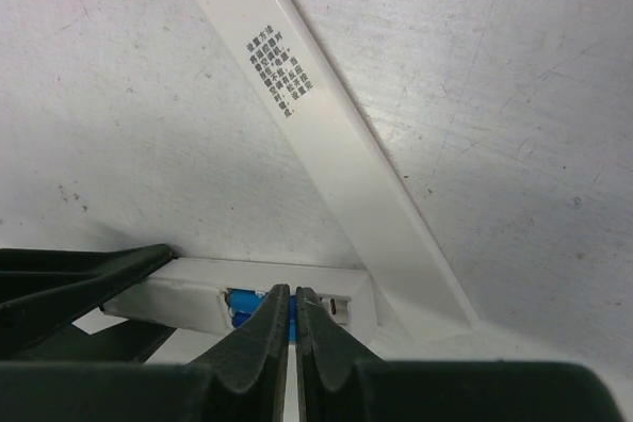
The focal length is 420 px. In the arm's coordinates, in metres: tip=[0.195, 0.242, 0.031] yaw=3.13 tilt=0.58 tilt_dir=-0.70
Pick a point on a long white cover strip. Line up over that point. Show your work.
Long white cover strip: at (257, 21)
Spot straight below the gripper: (324, 256)
Error right in the picture ≈ -0.025 m
Error up in the picture ≈ 0.086 m
Picture right, in the arm's axes = (cos(yaw), sin(yaw)) = (cos(3.13), sin(3.13)) = (-1.000, 0.012)
Picture up, in the arm's axes = (-sin(yaw), cos(yaw)) = (-0.012, -1.000)
Move = error right * picture right + error up * picture up = -0.025 * (-1.000, 0.012) + 0.086 * (-0.012, -1.000) = (0.024, -0.086) m
New position = tip + move = (0.195, 0.242) + (0.024, -0.086) = (0.219, 0.156) m
Distance to move = sqrt(0.024^2 + (-0.086)^2) = 0.089 m
Lined up before moving (within 0.02 m)? 0.089 >= 0.02, so no
